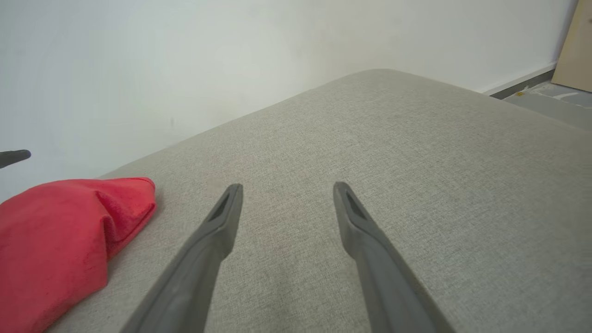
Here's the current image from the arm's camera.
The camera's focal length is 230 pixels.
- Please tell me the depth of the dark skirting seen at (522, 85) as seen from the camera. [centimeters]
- approx. 73.5 centimetres
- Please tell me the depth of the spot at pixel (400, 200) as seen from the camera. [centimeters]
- approx. 18.0 centimetres
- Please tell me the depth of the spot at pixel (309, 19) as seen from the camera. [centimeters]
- approx. 50.9 centimetres
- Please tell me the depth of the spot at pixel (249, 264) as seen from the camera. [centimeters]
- approx. 17.1 centimetres
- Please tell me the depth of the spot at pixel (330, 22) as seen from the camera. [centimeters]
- approx. 52.3 centimetres
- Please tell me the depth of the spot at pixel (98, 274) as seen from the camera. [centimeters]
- approx. 18.2 centimetres
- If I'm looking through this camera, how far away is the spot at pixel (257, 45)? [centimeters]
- approx. 51.0 centimetres
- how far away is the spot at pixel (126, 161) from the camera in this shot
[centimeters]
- approx. 56.9 centimetres
